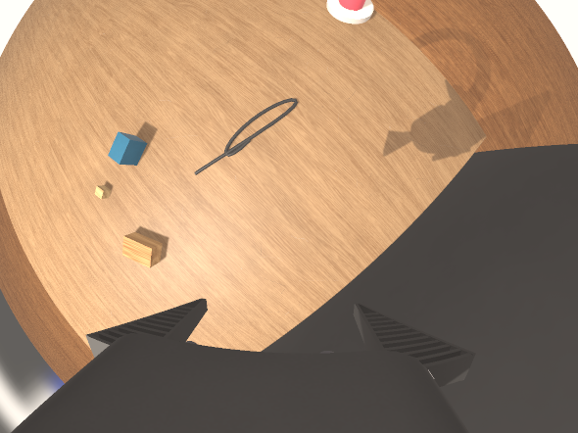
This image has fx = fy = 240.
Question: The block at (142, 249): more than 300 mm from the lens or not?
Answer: yes

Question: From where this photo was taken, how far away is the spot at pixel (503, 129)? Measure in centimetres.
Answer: 117

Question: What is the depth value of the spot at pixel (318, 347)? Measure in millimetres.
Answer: 374

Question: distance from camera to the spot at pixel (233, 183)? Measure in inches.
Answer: 15

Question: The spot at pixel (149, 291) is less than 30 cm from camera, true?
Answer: no

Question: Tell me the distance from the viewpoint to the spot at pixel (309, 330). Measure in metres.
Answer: 0.45

